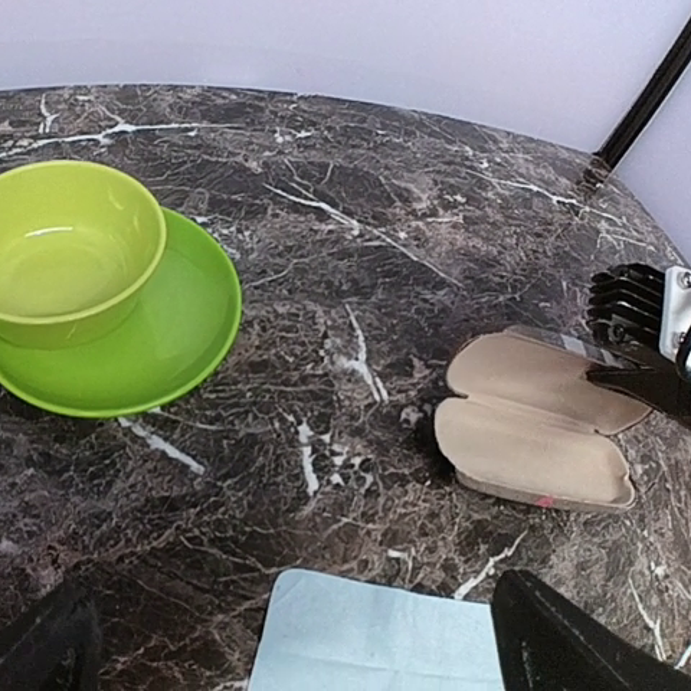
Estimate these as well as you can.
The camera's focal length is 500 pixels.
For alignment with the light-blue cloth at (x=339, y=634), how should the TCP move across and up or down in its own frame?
To line the gripper up with the light-blue cloth at (x=339, y=634) in its own frame, it should move 0.8 inches to the right and 4.4 inches down.
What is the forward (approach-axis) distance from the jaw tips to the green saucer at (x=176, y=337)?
About 6.9 inches, forward only.
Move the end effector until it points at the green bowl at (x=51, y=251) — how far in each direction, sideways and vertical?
The offset is 5.4 inches to the left and 1.3 inches up.
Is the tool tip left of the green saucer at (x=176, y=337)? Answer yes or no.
No
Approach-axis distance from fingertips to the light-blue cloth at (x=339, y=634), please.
That'd be 2.6 inches.
